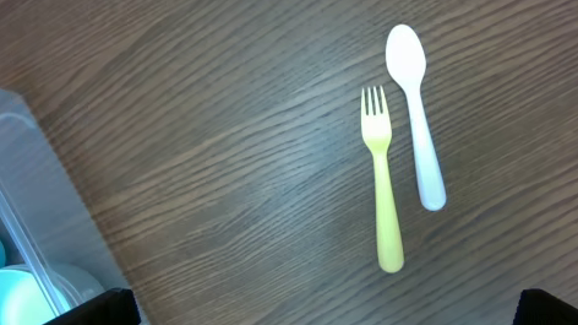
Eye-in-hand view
The actual distance between the spot at (281, 115) and the spot at (505, 50) is close to 20.3 cm.
The estimated distance from the spot at (187, 42) to the spot at (288, 142) is 13.3 cm.
Relative to the camera, the spot at (281, 115) sits at a depth of 36.2 cm.
The range from the camera to the spot at (473, 142) is 33.4 cm.
Between the spot at (473, 142) and the spot at (267, 86), the distance is 18.9 cm.
